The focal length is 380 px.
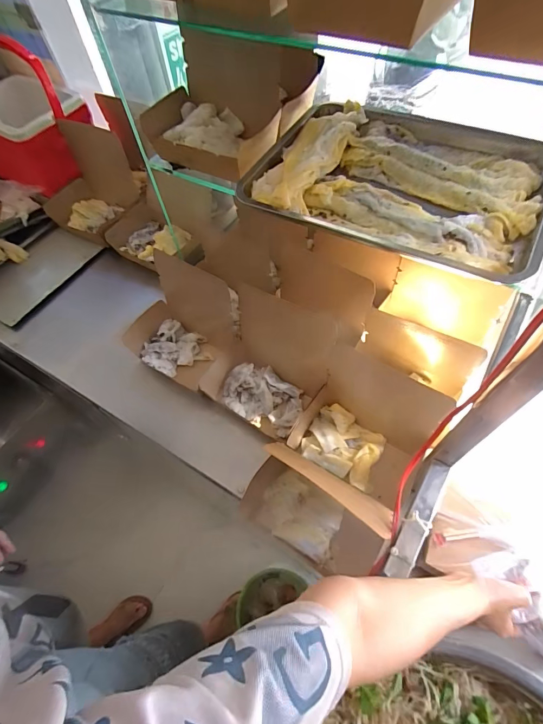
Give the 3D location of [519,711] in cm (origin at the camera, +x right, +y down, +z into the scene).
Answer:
(25.1, 35.4, 38.7)

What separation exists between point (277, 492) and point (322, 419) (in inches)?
5.65

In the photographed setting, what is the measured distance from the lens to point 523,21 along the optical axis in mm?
288

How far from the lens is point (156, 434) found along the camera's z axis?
68.5 cm

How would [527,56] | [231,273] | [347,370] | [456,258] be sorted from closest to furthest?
[527,56] < [456,258] < [347,370] < [231,273]

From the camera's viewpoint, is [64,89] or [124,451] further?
[124,451]

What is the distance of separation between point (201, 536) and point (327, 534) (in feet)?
2.970

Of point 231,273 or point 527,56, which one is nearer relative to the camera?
point 527,56

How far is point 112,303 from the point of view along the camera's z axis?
2.891ft

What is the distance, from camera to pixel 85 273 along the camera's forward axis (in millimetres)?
910

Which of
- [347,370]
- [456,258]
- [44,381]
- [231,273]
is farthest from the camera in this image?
[44,381]

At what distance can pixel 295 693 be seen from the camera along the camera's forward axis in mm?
216

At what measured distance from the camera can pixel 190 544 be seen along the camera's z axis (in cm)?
131.7

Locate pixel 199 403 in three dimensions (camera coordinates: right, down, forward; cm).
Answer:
(-13.4, 7.8, 70.8)

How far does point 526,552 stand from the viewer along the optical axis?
1.707ft

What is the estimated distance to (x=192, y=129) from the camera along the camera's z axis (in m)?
0.586

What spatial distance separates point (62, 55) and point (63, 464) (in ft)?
3.914

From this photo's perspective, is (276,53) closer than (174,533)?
Yes

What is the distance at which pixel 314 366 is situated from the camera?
0.681 m

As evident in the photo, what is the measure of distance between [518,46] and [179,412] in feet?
2.109

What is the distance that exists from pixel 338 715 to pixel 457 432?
31.4 cm

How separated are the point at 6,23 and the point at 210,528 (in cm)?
145.2

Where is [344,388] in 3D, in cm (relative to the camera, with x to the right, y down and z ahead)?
(12.8, 4.7, 67.5)
